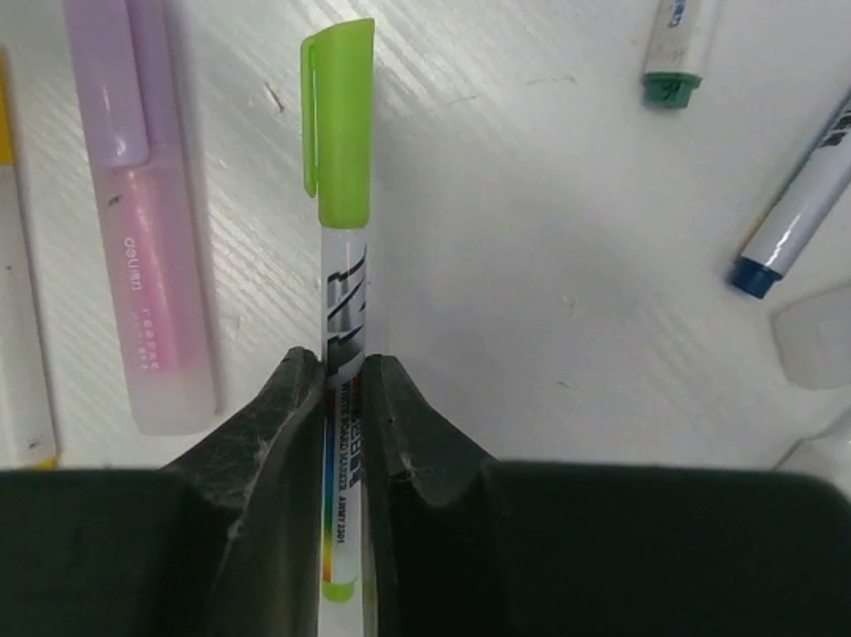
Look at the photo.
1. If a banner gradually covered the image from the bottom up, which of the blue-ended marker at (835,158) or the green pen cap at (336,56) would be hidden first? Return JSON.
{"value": "the blue-ended marker"}
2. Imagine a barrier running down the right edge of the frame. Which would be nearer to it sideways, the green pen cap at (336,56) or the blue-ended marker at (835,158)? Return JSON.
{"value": "the blue-ended marker"}
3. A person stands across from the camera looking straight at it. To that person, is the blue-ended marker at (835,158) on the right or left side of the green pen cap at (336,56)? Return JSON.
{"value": "left"}
